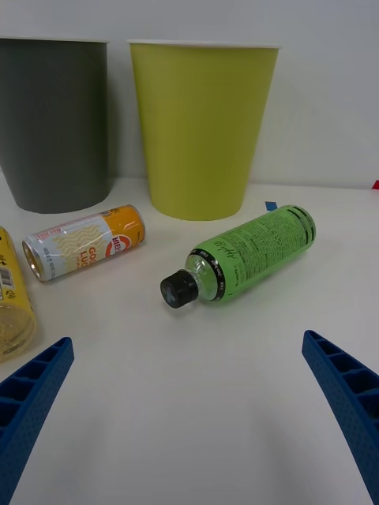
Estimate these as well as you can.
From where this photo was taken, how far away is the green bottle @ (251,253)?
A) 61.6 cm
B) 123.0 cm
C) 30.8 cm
C
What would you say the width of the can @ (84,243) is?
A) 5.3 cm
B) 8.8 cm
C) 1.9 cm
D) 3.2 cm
A
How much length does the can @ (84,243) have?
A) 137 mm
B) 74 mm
A
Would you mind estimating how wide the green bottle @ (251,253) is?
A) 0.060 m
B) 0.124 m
A
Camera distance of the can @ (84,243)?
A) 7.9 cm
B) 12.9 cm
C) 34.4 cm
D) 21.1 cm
C
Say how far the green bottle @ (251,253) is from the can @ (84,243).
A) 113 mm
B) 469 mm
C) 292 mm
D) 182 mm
D
